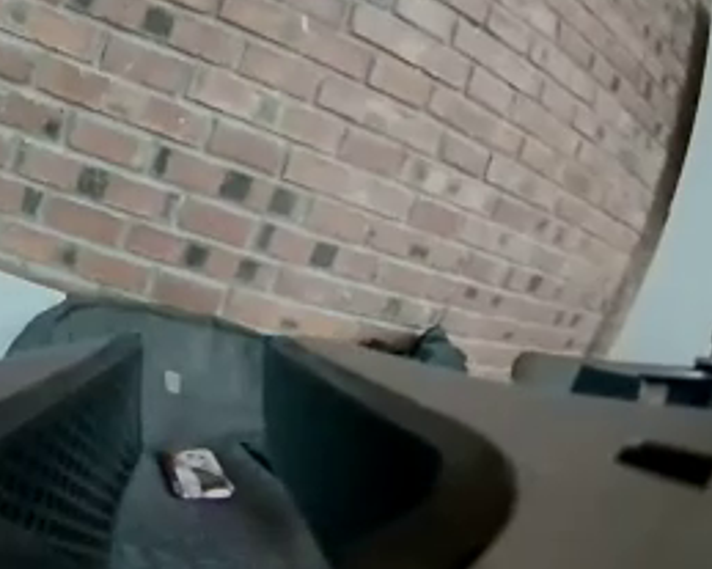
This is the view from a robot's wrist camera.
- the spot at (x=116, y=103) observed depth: 42.7cm.
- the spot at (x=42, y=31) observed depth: 33.8cm.
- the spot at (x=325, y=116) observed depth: 57.5cm.
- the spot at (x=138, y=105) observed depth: 44.3cm.
